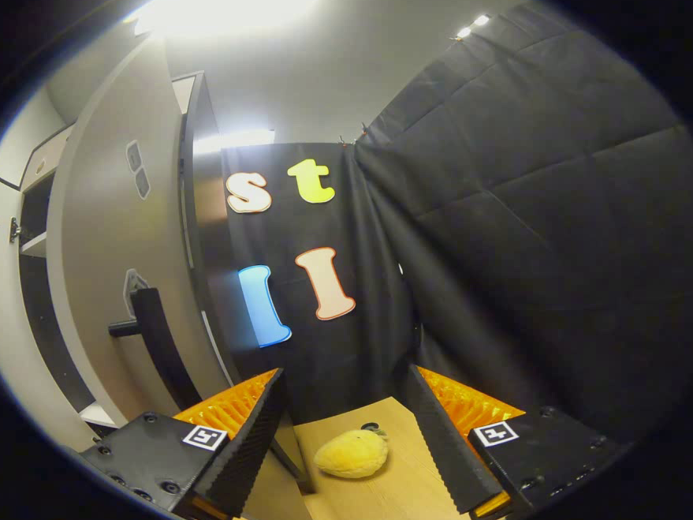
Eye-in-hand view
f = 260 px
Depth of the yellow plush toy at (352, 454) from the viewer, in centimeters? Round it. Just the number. 40
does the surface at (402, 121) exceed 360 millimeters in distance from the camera yes
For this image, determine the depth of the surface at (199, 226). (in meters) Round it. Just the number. 0.30
